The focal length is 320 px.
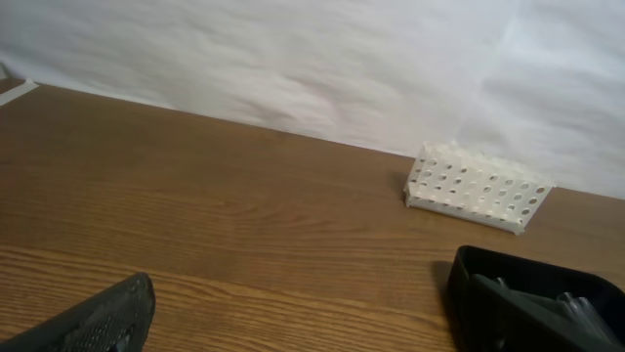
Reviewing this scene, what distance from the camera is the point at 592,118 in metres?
0.591

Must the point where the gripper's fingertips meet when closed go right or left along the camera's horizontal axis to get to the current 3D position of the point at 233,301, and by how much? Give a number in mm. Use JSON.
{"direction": "left", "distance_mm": 66}

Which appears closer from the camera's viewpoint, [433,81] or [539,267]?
[539,267]

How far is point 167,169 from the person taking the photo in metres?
0.446

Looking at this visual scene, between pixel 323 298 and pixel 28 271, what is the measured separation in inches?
10.37

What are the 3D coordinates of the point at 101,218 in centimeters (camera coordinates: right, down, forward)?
(-22.3, 4.5, 34.2)

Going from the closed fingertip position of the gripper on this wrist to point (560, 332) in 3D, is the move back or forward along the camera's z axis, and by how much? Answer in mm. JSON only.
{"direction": "back", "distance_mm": 31}

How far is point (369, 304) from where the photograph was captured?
313mm

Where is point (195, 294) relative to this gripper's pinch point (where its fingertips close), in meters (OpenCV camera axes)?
(-0.100, 0.071, 0.188)

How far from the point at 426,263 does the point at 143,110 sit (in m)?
0.554

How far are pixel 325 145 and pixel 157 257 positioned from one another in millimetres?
387

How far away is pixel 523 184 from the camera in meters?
0.454

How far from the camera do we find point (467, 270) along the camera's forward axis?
1.162 ft

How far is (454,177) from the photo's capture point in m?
0.459

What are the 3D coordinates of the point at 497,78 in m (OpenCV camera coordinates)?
(0.346, -0.176, 0.565)

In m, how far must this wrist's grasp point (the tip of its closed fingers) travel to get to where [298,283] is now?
0.234

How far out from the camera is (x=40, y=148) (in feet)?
1.413

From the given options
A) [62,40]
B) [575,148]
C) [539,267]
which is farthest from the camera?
[575,148]

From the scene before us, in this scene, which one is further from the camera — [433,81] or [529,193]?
[433,81]

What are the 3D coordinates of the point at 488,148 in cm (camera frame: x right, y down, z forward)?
(36.8, -5.8, 63.2)

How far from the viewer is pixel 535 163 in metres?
0.643

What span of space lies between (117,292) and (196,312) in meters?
0.213

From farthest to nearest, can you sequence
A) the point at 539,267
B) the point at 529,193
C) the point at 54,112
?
the point at 54,112, the point at 529,193, the point at 539,267

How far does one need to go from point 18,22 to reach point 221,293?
64.3 centimetres

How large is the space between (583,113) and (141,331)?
0.771 m

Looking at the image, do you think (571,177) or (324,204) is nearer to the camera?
(324,204)

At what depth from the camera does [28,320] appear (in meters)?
0.239
